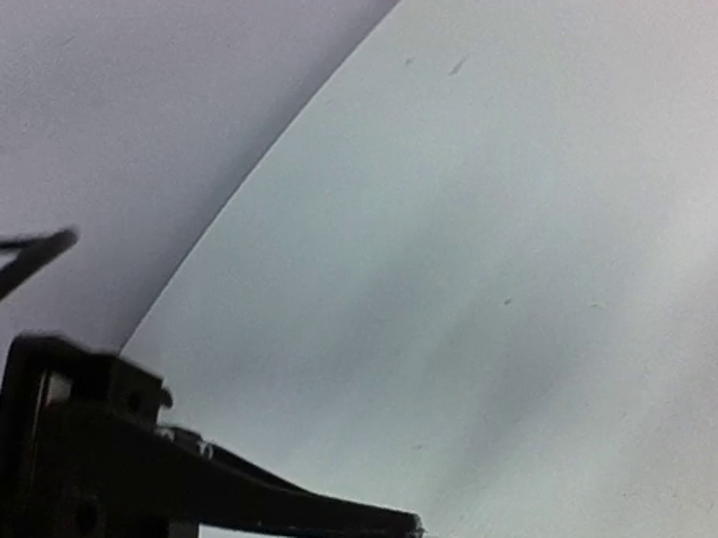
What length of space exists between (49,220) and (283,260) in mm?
238

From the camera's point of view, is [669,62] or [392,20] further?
[392,20]

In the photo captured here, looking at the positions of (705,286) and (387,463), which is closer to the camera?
(705,286)

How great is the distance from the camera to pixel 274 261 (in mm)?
514

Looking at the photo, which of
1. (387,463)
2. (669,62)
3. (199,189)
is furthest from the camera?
(199,189)

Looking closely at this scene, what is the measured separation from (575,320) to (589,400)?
55 millimetres

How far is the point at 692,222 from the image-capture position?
0.332 m

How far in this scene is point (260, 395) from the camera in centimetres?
45.4

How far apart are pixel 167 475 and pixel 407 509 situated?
10.71 inches

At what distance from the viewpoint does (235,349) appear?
49.1 centimetres

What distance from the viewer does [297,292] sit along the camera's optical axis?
1.581ft

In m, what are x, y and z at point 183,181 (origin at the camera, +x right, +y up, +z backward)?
(-0.190, 0.094, -0.584)

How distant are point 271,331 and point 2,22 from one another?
0.372 meters

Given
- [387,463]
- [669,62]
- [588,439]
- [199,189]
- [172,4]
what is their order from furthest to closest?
[199,189] > [172,4] > [669,62] > [387,463] > [588,439]

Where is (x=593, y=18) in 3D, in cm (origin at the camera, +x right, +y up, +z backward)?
(21.3, 23.7, -45.8)

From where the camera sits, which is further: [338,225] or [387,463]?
[338,225]

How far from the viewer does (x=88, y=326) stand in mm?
561

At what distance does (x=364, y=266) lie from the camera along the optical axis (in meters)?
0.458

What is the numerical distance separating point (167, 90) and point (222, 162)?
107 millimetres

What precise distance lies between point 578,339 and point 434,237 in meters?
0.143

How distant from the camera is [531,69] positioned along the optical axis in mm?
467

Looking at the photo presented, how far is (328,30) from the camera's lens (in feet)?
2.069

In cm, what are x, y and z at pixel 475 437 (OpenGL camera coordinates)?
(7.4, -10.9, -34.6)
